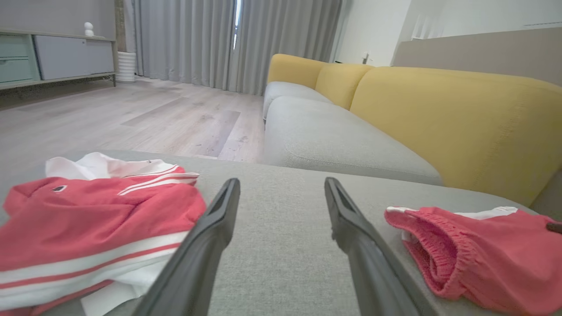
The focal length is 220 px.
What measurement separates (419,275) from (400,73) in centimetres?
120.9

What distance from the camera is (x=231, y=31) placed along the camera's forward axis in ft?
10.490

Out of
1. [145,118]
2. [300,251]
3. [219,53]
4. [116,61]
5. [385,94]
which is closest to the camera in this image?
[300,251]

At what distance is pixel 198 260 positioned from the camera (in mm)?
63

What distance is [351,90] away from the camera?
1.655 metres

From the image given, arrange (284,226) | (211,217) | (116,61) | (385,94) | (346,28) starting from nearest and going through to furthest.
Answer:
1. (211,217)
2. (284,226)
3. (385,94)
4. (116,61)
5. (346,28)

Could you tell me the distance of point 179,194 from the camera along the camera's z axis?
0.680ft

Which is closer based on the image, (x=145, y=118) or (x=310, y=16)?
(x=145, y=118)

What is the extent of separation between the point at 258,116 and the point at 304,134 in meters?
1.691

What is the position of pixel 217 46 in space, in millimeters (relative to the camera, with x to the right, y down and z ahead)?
(-973, -1867, 3264)

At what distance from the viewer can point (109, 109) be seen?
1.692 m

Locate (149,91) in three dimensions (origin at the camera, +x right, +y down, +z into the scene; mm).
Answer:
(-1539, -886, 2458)

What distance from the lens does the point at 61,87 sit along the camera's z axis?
1986 mm

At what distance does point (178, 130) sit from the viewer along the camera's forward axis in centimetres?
153.9

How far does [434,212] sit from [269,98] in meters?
1.787

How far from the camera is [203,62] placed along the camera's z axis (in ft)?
10.939

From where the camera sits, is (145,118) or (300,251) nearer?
(300,251)

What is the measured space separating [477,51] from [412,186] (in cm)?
107.9

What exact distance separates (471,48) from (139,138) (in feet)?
6.286

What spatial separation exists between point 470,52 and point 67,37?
284.8cm

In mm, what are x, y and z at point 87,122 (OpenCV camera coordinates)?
(-1295, -300, 1385)

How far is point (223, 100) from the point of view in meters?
2.725
